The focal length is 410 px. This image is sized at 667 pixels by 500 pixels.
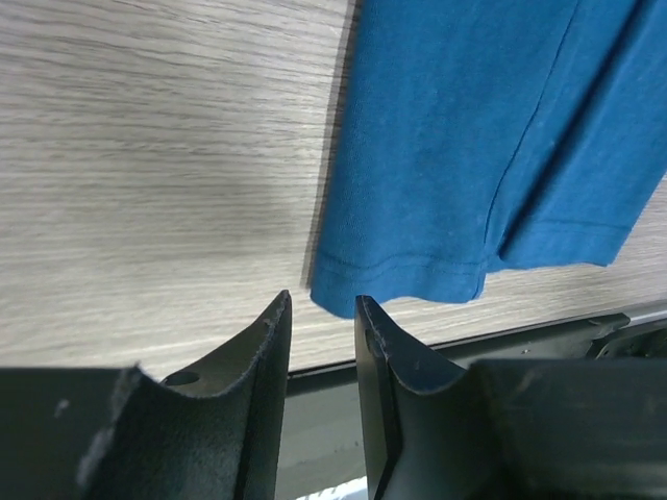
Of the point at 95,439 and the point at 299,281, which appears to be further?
the point at 299,281

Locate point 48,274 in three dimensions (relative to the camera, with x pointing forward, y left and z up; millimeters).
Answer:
(138, 98, -8)

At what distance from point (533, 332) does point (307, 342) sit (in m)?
0.189

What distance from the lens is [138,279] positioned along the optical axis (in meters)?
0.153

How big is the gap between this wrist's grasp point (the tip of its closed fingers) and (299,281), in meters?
0.039

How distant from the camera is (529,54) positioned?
0.168 m

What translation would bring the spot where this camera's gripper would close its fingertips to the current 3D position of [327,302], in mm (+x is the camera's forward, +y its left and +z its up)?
(37, 0, -5)

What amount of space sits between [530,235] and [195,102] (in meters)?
0.184

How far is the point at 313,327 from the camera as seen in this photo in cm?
20.5

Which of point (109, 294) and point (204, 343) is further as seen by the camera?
point (204, 343)

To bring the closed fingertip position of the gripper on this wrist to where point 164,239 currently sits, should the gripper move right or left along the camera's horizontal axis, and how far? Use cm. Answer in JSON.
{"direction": "left", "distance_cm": 5.9}

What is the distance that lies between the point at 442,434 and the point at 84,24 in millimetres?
129

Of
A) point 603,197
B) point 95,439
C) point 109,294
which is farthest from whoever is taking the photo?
point 603,197

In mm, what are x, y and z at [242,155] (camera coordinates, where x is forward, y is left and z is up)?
(144, 33, 34)

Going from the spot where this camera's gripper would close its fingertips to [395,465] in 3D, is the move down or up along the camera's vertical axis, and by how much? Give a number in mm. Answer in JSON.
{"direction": "down", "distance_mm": 16}

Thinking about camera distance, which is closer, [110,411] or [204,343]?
[110,411]

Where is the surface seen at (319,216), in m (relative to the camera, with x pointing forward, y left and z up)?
(0.171, 0.006, 0.015)

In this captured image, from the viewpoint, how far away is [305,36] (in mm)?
132

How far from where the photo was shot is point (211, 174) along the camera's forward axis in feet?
0.470

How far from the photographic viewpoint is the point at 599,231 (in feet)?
0.837

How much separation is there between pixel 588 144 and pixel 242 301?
18.8cm

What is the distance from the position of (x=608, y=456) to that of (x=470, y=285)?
0.193m

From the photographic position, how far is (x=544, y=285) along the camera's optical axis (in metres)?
0.277

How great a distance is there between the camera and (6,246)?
0.128 m

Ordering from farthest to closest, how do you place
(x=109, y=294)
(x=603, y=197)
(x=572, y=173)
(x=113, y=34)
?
(x=603, y=197)
(x=572, y=173)
(x=109, y=294)
(x=113, y=34)

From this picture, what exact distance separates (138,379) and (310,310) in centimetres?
16.5

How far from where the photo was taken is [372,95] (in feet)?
0.493
